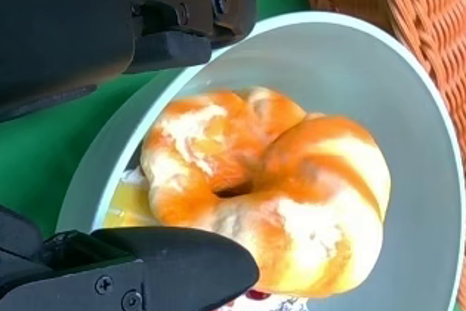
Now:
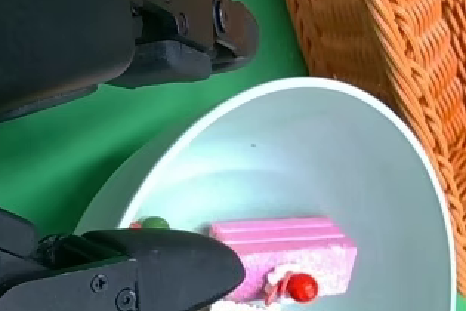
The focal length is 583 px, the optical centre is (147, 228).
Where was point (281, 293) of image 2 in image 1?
moved
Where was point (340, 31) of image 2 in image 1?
hidden
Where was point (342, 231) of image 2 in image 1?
moved
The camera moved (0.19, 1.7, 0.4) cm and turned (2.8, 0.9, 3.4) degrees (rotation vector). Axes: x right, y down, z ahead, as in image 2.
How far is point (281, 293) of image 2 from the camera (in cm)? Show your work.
Same point in image 1: it moved, so can't triangulate
Estimated depth ≈ 26.8 cm
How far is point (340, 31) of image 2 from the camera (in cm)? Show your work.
Same point in image 1: hidden, so can't triangulate
Estimated depth ≈ 29.7 cm
